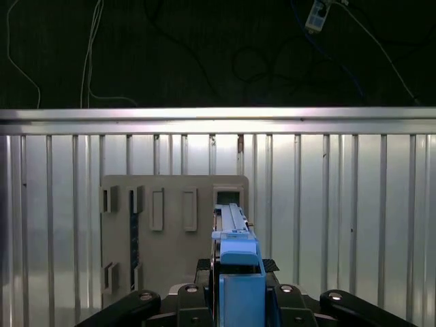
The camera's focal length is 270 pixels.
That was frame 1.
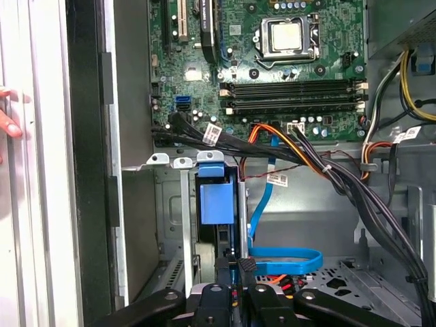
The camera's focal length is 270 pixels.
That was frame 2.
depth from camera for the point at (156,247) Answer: 32.3 cm
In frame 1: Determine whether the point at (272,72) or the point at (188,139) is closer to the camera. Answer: The point at (188,139)
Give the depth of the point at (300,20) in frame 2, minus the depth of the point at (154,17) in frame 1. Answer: -90.9 cm
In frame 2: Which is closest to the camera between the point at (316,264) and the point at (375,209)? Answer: The point at (316,264)
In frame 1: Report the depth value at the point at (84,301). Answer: 39.3 cm
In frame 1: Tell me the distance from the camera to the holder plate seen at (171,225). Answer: 37.8 cm
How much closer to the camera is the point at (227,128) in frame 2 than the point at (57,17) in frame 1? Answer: 93.1 cm
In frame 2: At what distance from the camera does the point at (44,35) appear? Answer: 34.4 cm
